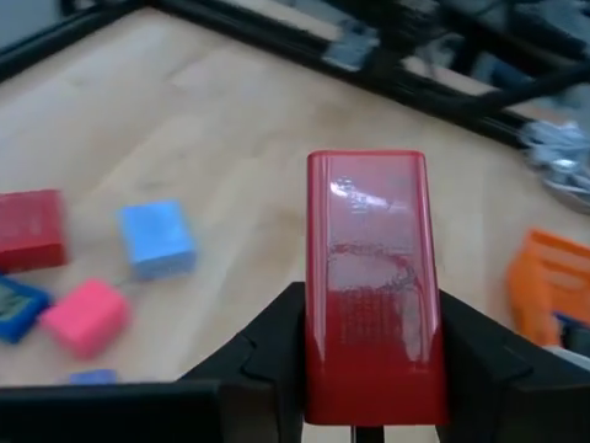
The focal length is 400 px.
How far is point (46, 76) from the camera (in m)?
0.43
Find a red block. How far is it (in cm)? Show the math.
Position in the image: (368, 283)
Edge pixels: (305, 288), (436, 288)
Span in pixels = 436 - 305 = 131 px
Actual span ≈ 2.7 cm
Depth = focal length × actual span / span in pixels = 400 × 2.7 / 131 = 8.2 cm
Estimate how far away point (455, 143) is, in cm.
55.3
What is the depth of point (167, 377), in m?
0.27
